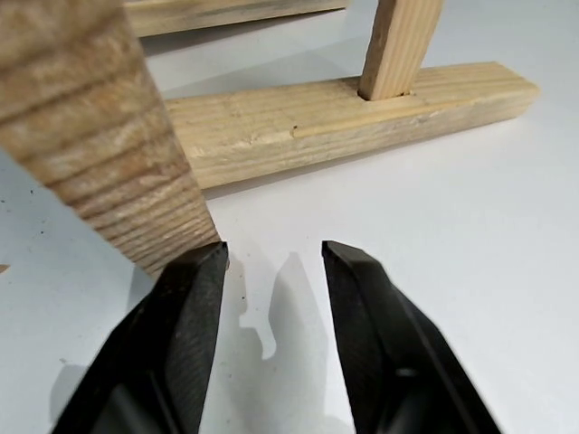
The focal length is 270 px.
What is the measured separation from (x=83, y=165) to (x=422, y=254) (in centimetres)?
13.6

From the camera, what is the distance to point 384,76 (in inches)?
5.22

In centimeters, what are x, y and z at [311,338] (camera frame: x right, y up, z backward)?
(1.0, -4.3, -11.0)

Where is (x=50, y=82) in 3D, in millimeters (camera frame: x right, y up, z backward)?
(-41, 26, -47)

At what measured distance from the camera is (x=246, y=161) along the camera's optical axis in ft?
0.40

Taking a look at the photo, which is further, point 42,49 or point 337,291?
point 337,291

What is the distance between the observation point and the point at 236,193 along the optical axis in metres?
0.15

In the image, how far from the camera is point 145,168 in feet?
0.21

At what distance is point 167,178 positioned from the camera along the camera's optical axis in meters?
0.07

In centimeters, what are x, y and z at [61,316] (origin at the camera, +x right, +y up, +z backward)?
(-8.8, -3.3, -10.8)

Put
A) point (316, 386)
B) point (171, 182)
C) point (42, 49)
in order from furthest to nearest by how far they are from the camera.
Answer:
point (316, 386) > point (171, 182) > point (42, 49)

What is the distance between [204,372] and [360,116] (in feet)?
0.42

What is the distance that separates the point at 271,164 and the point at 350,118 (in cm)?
4.4

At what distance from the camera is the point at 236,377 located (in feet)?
0.33

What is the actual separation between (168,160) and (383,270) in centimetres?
6.1

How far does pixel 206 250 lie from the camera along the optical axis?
0.09m

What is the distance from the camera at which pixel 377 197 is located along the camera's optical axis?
15.0cm

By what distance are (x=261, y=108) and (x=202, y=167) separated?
4.1cm

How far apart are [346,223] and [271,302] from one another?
5.6 centimetres

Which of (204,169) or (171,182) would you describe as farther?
(204,169)

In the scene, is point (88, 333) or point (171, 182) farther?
point (88, 333)

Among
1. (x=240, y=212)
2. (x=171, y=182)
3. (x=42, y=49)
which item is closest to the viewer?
(x=42, y=49)

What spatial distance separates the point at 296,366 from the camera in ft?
0.34
